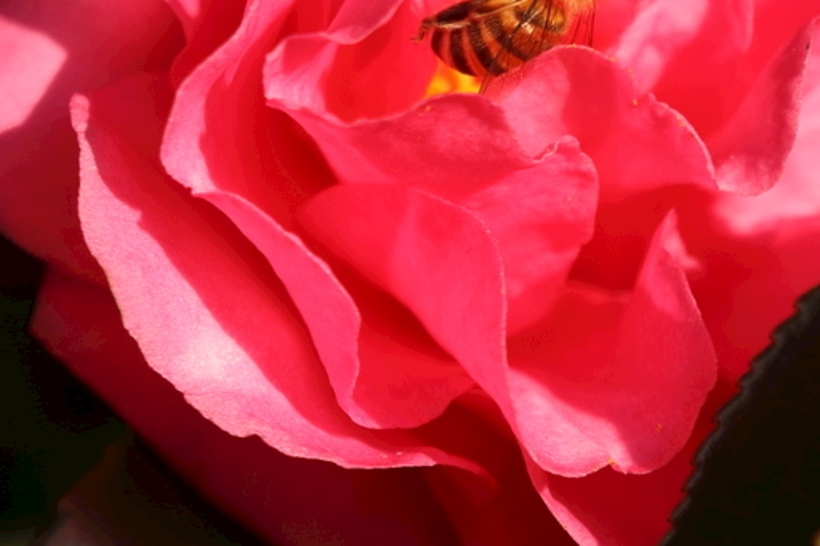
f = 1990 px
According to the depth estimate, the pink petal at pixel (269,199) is 11.1 cm from the camera.
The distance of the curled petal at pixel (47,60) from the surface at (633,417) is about 3.8 cm.
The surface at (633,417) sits 10.8 cm from the camera.
